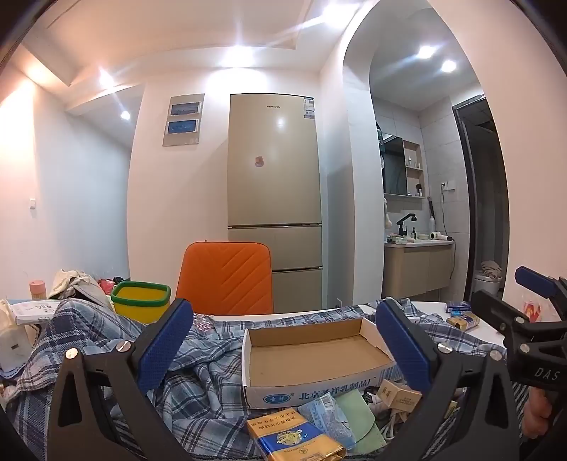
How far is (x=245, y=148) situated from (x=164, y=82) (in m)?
1.38

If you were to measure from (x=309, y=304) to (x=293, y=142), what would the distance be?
93.9 centimetres

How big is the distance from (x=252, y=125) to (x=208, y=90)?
90.4 centimetres

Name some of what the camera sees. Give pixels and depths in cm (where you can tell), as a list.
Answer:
- green envelope (358, 415): 16.8 cm
- orange chair (227, 276): 72.9 cm
- blue plaid cloth (198, 386): 23.9 cm
- empty shallow cardboard box (312, 354): 34.6 cm
- yellow bin (141, 301): 35.7 cm
- blue-yellow pack (294, 439)

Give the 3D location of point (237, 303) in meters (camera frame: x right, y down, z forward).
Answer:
(-0.151, 0.227, 0.704)

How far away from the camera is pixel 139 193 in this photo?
1483 mm

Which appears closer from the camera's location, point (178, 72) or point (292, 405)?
point (292, 405)

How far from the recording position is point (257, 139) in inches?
44.47

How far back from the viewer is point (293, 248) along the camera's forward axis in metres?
1.19

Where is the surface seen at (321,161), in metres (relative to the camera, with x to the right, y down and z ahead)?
(0.329, -0.629, 1.739)

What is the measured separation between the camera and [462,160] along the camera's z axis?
142.5 centimetres

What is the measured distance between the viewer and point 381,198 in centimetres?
135.6

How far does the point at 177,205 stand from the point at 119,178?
2.21m

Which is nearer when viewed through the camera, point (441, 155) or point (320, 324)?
point (320, 324)

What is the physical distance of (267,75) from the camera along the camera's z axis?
160.6cm

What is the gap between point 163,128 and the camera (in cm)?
148.4

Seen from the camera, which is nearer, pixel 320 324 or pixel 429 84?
pixel 320 324

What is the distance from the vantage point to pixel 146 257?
1526 millimetres
